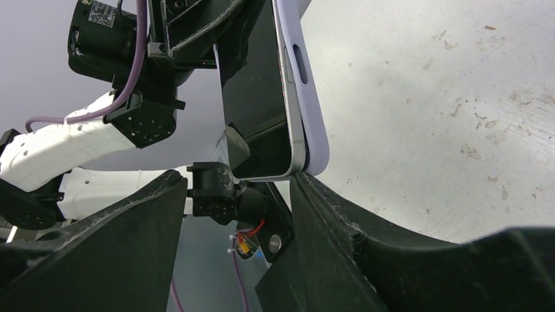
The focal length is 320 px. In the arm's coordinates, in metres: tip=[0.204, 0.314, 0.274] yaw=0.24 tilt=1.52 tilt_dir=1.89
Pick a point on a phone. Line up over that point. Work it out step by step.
Phone: at (276, 134)
Going straight down, the gripper lands at: (267, 184)
Gap right in the picture ≈ 0.018 m
Gap up in the picture ≈ 0.016 m
Picture right, in the arm's axes = (cos(yaw), sin(yaw)) = (cos(0.24), sin(0.24)) = (0.971, 0.238)
Picture up, in the arm's axes = (-sin(yaw), cos(yaw)) = (-0.238, 0.971)
Move = gap right × picture right + gap up × picture up = 0.018 × (0.971, 0.238) + 0.016 × (-0.238, 0.971) = (0.014, 0.020) m
Goal = tip + move = (0.204, 0.314) + (0.014, 0.020) = (0.218, 0.334) m
Length of the move = √(0.014² + 0.020²) = 0.024 m
Lined up before the move (within 0.02 m)? 0.024 ≥ 0.02, so no
